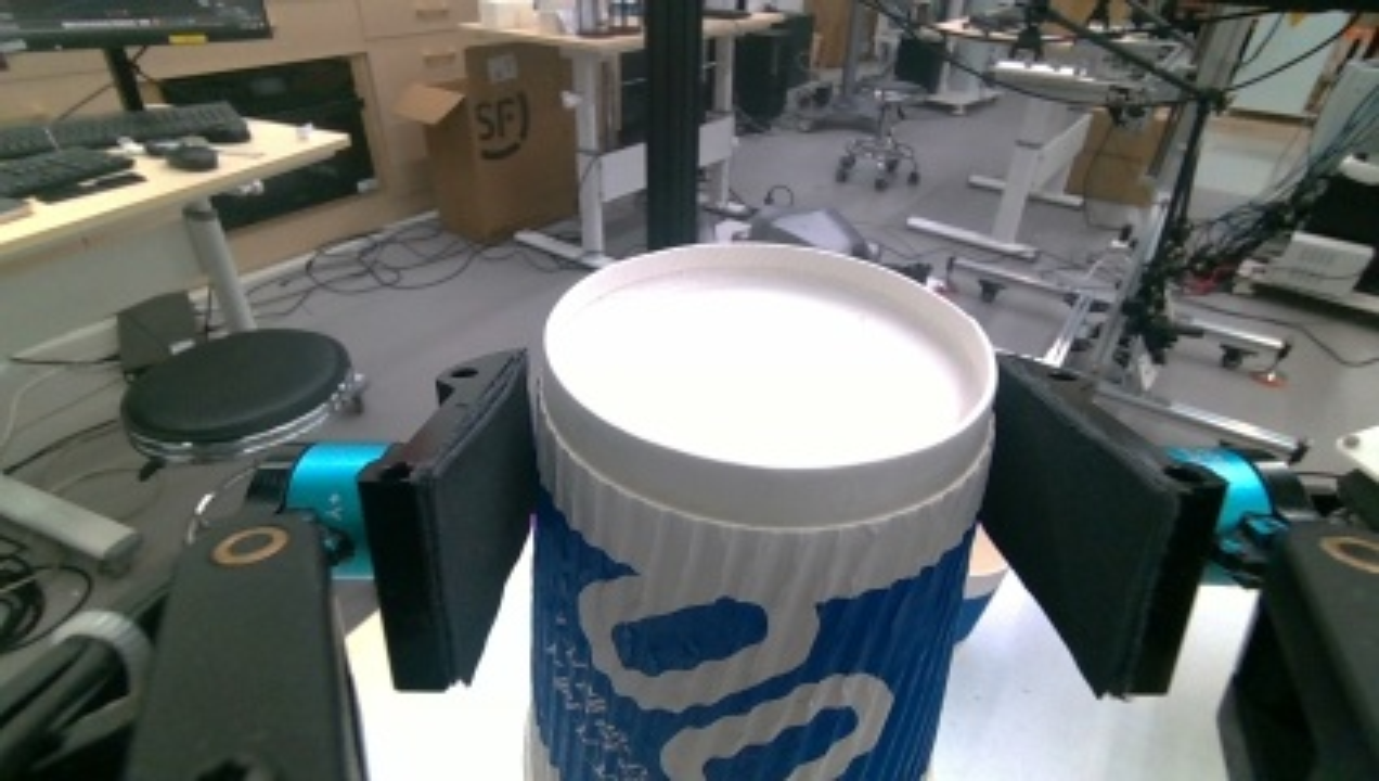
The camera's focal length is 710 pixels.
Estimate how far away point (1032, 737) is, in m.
0.420
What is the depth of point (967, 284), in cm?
238.7
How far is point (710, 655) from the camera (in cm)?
7.1
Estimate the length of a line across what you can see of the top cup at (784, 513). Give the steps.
Physical size ≈ 4.8 cm
Endpoints: (540, 511), (972, 515)
Apparent size = √((972 − 540)² + (515 − 511)²) = 432 px
